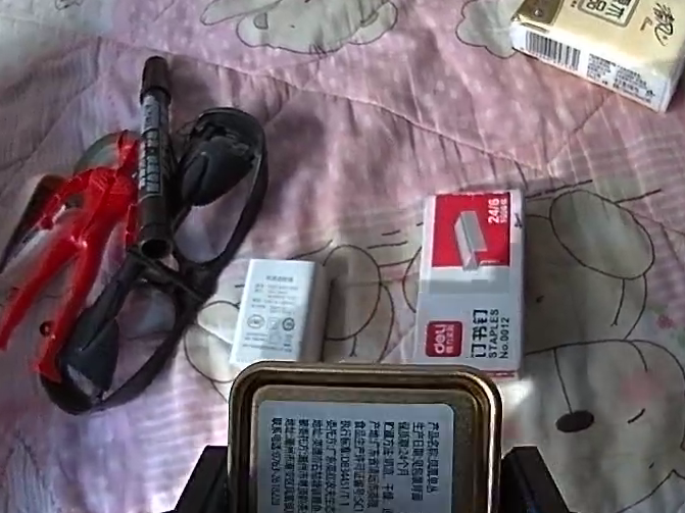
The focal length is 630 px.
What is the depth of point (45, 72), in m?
0.34
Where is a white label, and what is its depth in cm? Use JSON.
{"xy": [353, 495], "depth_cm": 10.2}
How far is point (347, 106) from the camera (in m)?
0.28
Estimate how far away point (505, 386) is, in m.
0.22
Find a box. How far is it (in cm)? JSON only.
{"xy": [467, 306], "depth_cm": 22.0}
